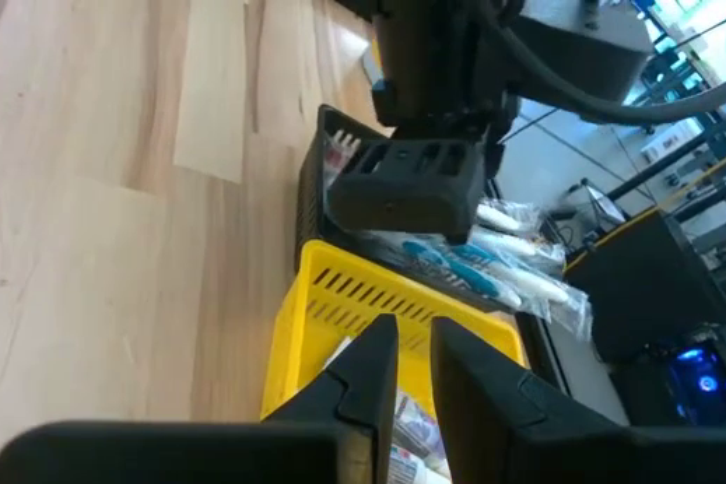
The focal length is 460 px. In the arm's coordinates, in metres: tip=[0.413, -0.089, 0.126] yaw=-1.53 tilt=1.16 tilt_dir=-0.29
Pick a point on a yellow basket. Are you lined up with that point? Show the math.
Yellow basket: at (344, 291)
Where the gripper would land, going straight down: (218, 460)
Offset right in the picture ≈ 0.038 m
Offset up in the picture ≈ 0.086 m
Picture right, in the arm's axes = (cos(yaw), sin(yaw)) = (cos(-1.53), sin(-1.53)) = (0.041, -0.999)
Picture up, in the arm's axes = (-sin(yaw), cos(yaw)) = (0.999, 0.041)
Move = offset right * picture right + offset up * picture up = 0.038 * (0.041, -0.999) + 0.086 * (0.999, 0.041) = (0.087, -0.034) m
New position = tip + move = (0.413, -0.089) + (0.087, -0.034) = (0.500, -0.123) m
Length of the move = sqrt(0.087^2 + (-0.034)^2) = 0.093 m
Lined up (within 0.02 m)? 0.093 >= 0.02, so no
